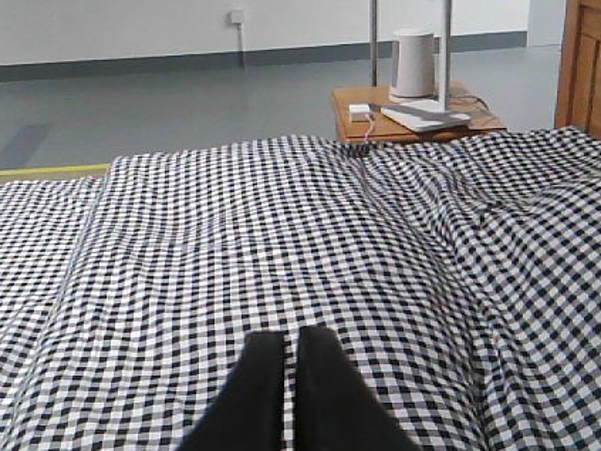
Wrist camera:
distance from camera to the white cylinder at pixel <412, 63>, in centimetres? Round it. 188 cm
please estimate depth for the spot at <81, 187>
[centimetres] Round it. 150 cm
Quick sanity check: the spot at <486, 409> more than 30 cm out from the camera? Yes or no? yes
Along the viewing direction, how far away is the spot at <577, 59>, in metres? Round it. 1.57 m
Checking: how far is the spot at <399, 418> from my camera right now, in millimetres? 653 mm
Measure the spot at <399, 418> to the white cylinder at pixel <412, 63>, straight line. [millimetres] 1384 mm
